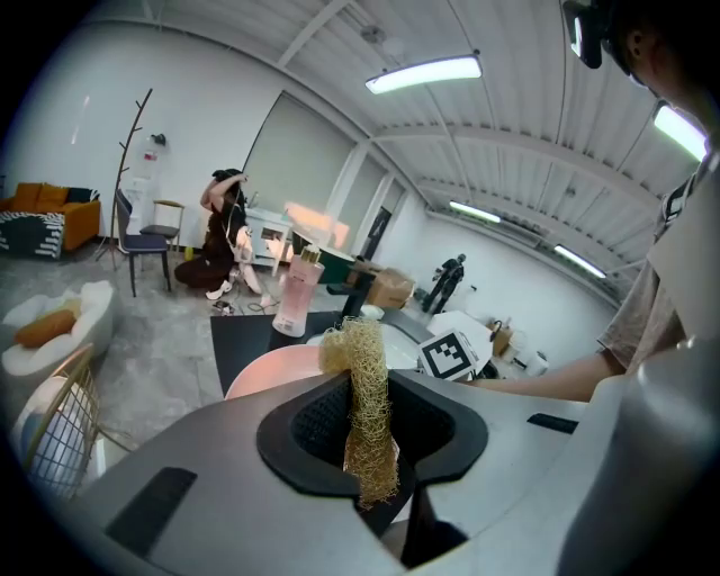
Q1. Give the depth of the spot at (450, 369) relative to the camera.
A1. 20 cm

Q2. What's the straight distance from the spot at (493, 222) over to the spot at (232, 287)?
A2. 537 cm

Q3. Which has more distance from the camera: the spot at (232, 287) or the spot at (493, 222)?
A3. The spot at (493, 222)

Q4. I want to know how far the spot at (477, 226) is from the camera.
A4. 385 cm

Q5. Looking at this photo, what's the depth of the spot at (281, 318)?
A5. 36 cm

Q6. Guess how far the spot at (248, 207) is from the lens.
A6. 194 cm

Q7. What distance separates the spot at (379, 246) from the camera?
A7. 451 cm

